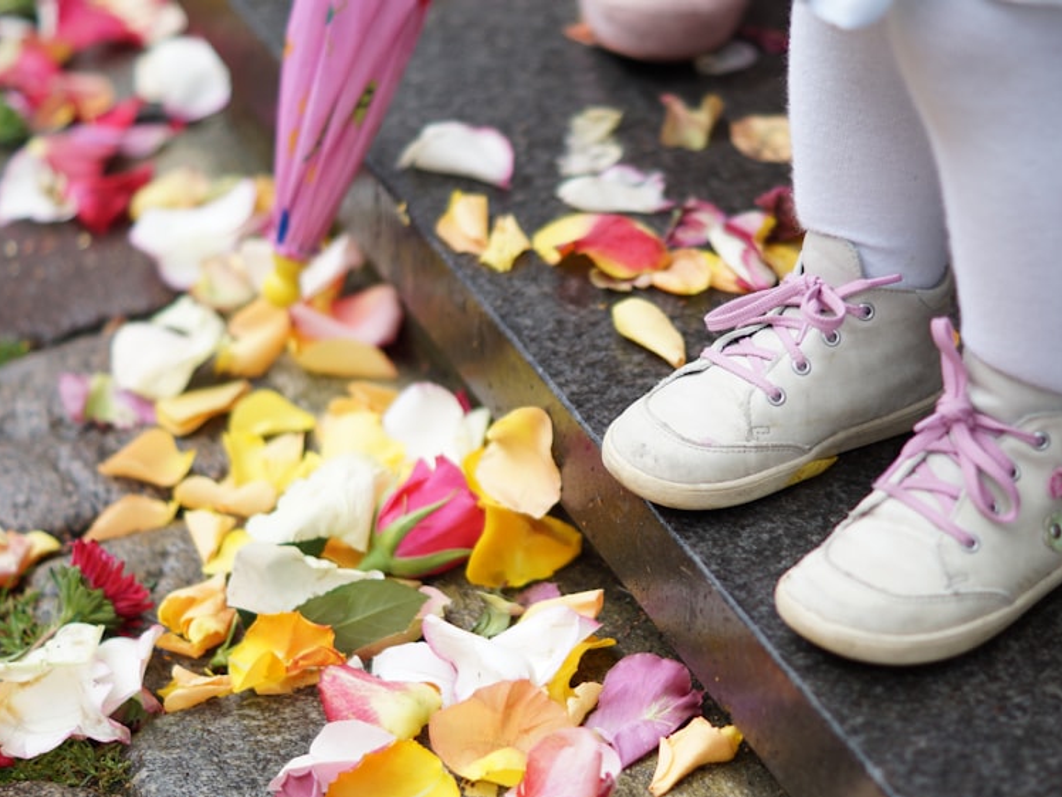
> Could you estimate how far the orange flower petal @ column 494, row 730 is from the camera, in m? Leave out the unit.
0.791
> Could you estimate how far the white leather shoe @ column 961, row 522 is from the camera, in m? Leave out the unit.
0.738
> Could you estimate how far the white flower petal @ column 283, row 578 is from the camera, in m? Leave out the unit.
0.841
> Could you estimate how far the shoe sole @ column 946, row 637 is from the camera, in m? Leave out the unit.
0.733
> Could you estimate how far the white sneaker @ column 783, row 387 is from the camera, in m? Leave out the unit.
0.801
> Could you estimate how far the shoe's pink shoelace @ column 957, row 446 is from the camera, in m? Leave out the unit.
0.744
